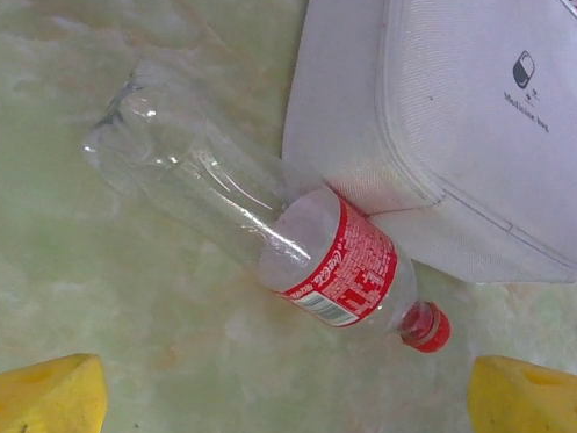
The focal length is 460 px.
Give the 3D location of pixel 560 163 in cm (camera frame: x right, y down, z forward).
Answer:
(19.2, -3.8, 32.2)

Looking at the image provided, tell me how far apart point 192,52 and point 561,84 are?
0.27 metres

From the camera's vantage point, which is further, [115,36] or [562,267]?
[562,267]

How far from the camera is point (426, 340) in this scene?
11.28 inches

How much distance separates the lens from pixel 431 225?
0.859 ft

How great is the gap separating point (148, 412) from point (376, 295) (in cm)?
12.6

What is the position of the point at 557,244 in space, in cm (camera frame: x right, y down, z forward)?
(18.0, 1.9, 30.6)

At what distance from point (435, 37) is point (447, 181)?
0.08m

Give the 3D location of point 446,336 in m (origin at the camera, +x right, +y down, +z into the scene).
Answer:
(0.101, 0.076, 0.293)

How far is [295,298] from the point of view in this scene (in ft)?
0.77

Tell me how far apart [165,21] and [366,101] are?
0.394 feet

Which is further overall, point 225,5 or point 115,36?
point 225,5

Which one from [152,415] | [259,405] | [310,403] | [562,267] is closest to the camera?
[152,415]

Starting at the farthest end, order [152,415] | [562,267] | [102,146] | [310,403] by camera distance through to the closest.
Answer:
[562,267] > [310,403] > [152,415] > [102,146]

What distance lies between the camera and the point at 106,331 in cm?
21.0

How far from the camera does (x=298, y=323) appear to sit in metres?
0.28

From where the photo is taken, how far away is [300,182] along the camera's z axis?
26.4 cm

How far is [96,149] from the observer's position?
19.7 centimetres

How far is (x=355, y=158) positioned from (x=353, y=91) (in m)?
0.04

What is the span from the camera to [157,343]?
224mm

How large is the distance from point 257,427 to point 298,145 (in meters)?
0.16

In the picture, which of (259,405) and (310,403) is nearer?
(259,405)

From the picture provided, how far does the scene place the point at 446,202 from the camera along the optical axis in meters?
0.24
